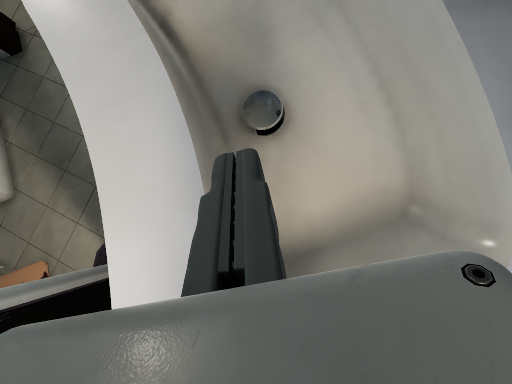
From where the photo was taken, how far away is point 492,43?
228 millimetres

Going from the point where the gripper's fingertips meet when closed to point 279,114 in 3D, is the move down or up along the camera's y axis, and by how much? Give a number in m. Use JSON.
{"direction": "up", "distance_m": 0.085}

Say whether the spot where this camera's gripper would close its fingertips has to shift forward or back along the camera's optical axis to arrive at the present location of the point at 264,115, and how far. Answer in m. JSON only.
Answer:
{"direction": "forward", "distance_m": 0.194}

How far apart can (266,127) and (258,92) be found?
0.176ft

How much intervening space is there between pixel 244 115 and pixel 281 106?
5.4cm

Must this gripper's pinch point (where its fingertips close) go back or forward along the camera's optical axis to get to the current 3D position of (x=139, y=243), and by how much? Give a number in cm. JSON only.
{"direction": "forward", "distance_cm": 10.5}

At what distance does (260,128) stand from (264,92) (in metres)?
0.053

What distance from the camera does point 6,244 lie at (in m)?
1.263

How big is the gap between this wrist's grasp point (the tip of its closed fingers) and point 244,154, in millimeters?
29

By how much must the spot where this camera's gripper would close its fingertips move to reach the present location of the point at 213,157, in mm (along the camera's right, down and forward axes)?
(-41, -17, 144)

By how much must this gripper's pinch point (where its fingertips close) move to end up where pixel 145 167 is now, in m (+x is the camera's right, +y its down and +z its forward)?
(-0.109, -0.002, 0.115)

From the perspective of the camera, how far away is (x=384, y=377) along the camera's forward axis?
0.108ft

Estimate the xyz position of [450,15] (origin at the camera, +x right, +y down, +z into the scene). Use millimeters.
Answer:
(191, -173, 237)

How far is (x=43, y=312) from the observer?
571 mm

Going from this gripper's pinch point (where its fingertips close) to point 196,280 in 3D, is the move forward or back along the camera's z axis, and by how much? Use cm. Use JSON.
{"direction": "back", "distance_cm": 7.8}

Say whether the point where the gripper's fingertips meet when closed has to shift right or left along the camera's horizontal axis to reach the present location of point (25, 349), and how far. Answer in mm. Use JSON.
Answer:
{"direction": "left", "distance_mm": 37}

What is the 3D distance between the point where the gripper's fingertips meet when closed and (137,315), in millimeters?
108

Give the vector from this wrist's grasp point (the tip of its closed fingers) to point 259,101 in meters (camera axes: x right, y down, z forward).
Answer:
(0.014, -0.104, 0.197)

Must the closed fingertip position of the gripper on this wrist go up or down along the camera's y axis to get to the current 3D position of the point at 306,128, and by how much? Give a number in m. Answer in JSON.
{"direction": "up", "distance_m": 0.069}

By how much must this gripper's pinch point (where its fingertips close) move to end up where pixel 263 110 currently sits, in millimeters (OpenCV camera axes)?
(20, -91, 195)
